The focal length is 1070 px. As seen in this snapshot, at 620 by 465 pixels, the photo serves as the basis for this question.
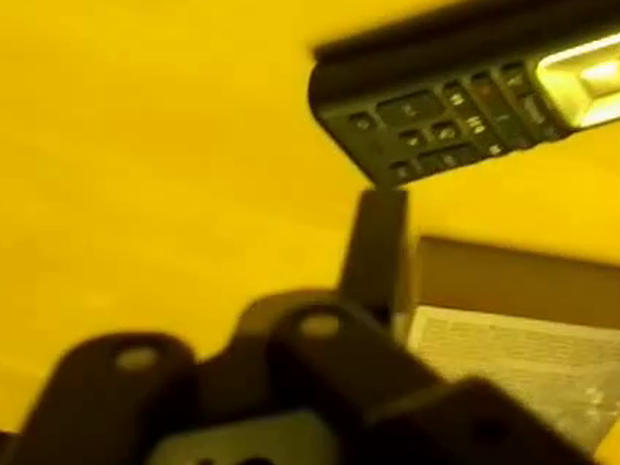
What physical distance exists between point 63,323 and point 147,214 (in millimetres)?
109

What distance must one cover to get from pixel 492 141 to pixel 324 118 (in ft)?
0.180

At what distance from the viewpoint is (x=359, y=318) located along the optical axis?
12.1cm

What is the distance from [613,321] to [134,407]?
0.337 metres

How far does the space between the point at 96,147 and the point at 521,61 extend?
0.179 meters

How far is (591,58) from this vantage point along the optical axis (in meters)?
0.303

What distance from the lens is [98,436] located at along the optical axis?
0.340 ft

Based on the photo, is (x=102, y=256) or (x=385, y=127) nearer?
(x=385, y=127)

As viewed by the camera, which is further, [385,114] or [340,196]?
[340,196]

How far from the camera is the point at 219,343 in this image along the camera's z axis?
52.8cm

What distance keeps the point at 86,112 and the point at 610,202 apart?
7.80 inches

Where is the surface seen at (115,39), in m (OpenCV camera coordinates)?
(-0.064, -0.065, 0.366)

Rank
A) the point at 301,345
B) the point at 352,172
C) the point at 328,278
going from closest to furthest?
the point at 301,345 → the point at 352,172 → the point at 328,278

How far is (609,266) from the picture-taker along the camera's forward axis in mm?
432

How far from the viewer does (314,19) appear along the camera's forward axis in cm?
34.3

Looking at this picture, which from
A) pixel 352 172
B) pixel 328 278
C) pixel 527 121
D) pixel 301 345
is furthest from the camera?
pixel 328 278

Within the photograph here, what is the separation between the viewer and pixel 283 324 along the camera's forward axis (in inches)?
4.76

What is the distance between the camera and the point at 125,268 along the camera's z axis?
483 mm

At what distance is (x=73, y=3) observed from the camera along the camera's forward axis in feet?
1.166

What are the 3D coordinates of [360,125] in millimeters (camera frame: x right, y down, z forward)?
(17, -34, 342)

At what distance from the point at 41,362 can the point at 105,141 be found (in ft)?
0.622

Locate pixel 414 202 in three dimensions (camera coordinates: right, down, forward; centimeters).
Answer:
(4.1, -1.2, 41.7)

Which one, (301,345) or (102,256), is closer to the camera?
(301,345)
